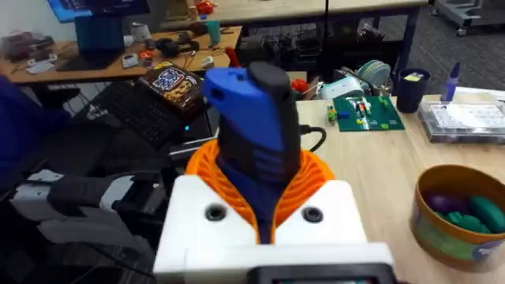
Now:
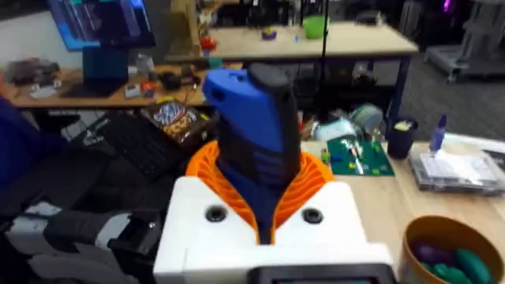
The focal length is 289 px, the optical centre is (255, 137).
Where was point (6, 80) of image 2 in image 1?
[2, 57]
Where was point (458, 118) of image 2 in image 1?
[468, 71]
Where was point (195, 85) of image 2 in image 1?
[193, 51]
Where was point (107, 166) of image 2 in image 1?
[113, 139]
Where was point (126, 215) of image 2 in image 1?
[129, 178]
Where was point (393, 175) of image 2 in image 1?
[403, 129]
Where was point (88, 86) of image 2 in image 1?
[85, 58]
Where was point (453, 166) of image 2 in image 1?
[466, 117]
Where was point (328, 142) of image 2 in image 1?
[334, 99]
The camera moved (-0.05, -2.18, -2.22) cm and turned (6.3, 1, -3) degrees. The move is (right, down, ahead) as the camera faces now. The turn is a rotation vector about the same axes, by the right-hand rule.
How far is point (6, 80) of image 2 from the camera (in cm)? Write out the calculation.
Same point in image 1: (2, 57)
Lens distortion: small
Corrected for the turn = (2, 57) rotated by (-6.3, -1, 3) degrees = (4, 76)
Parallax in y = 76 - 80 = -4 px, too small to triangulate
Depth by eye ≈ 189.7 cm
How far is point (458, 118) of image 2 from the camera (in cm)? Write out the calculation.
Same point in image 1: (468, 71)
Lens distortion: small
Corrected for the turn = (468, 71) rotated by (-6.3, -1, 3) degrees = (459, 115)
Parallax in y = 115 - 118 = -3 px, too small to triangulate
Depth by eye ≈ 274.9 cm
